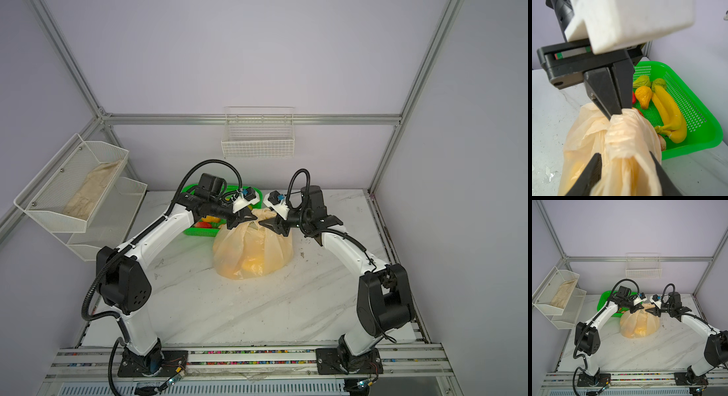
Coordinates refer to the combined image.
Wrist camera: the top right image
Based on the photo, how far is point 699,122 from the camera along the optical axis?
360 mm

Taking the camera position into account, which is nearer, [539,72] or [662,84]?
[662,84]

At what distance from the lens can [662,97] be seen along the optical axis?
1.360ft

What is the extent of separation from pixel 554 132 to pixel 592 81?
35.3 cm

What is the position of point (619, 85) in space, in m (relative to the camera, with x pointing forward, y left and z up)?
(0.102, 0.011, 0.011)

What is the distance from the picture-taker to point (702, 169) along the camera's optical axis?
33.5cm

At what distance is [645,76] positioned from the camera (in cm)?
48.3

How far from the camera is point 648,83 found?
18.72 inches

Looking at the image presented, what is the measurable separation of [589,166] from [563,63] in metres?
0.074

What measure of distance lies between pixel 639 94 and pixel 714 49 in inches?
11.57

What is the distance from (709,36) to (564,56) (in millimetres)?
490

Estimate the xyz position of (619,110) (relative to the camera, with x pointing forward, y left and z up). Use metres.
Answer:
(0.104, 0.010, -0.011)

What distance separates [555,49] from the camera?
0.270 feet

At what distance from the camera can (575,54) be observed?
0.286 feet

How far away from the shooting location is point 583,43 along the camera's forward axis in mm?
90

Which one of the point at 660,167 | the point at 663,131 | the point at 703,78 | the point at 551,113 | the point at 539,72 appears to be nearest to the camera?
the point at 660,167
